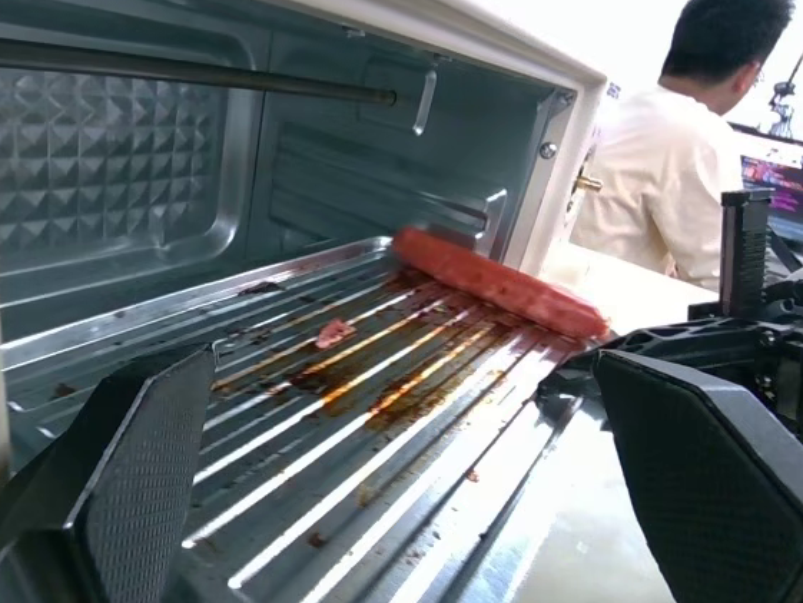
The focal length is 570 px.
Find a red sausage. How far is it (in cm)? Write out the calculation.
Position in the image: (455, 267)
Opposite edges: (394, 240), (607, 330)
Span in the image = sqrt((607 - 394)^2 + (330 - 240)^2) = 231 px
Physical span: about 14.0 cm
Depth = focal length * physical span / span in the image = 570 * 14.0 / 231 = 34.5 cm
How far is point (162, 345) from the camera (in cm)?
25.1
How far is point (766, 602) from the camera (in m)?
0.063
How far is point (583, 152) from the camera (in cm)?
33.8
